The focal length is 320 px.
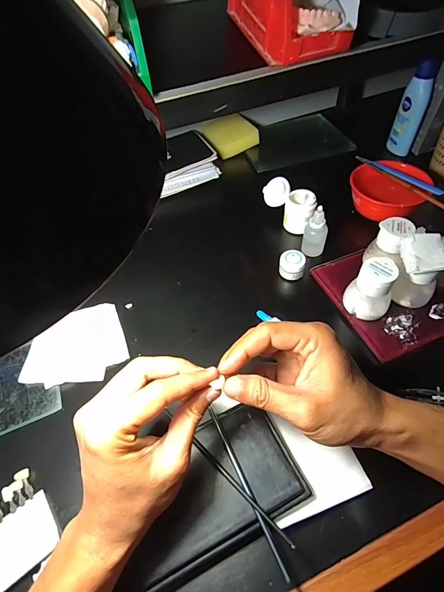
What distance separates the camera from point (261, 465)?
0.282 meters

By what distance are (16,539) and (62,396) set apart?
0.412ft

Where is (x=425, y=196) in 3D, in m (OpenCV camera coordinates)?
(0.275, -0.135, 0.435)

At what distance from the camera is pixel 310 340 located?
24.6 cm

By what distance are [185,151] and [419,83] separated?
15.38 inches

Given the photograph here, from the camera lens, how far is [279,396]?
23.4 cm

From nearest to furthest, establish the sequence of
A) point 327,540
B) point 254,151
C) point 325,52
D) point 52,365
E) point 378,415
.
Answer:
point 378,415 < point 327,540 < point 52,365 < point 325,52 < point 254,151

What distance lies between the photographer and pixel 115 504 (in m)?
0.206

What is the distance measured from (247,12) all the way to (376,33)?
0.185 meters

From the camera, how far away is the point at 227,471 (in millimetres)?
279

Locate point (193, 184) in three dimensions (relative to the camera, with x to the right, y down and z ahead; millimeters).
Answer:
(-50, -197, 566)

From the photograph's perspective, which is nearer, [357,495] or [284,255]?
[357,495]

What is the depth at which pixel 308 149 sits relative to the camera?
624 mm

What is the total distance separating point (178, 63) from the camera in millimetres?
542

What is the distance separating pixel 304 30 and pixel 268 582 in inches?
22.04

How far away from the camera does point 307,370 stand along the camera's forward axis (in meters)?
0.245

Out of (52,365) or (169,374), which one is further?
(52,365)

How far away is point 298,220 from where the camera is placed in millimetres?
469

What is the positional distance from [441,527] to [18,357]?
45.4cm

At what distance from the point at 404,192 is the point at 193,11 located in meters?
0.414

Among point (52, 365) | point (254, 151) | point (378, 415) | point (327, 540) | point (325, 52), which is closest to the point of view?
point (378, 415)

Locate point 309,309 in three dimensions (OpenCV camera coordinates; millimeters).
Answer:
(121, 18, 447)

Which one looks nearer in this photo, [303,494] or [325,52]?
[303,494]
